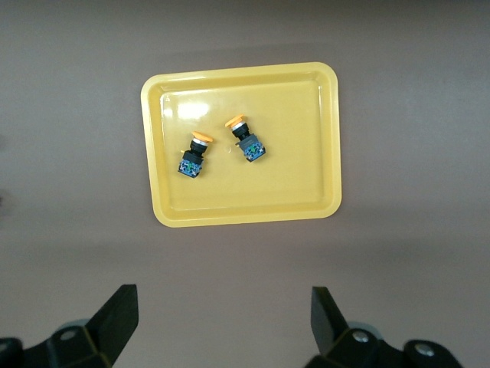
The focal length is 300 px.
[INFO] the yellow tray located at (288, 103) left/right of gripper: right
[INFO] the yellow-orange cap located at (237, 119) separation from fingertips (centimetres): 38
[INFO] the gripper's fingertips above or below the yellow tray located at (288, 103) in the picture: below
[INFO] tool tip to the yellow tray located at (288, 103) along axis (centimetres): 38
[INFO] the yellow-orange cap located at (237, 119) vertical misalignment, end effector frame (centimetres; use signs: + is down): -13
